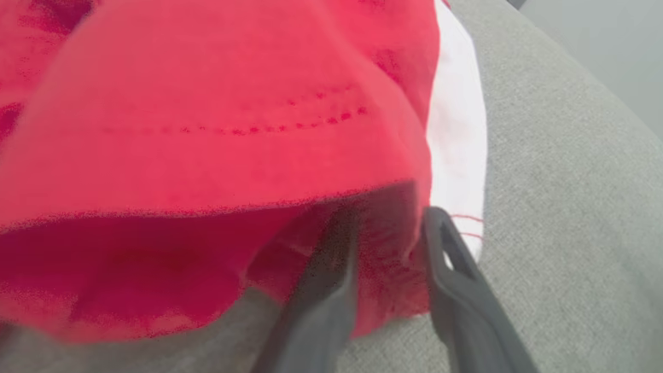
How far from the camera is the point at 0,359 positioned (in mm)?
105

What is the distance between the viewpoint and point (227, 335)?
12.6 centimetres

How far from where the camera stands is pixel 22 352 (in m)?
0.108

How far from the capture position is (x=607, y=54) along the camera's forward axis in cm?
83.5

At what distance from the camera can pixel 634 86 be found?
0.796 metres

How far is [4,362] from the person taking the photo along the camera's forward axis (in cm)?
10.5
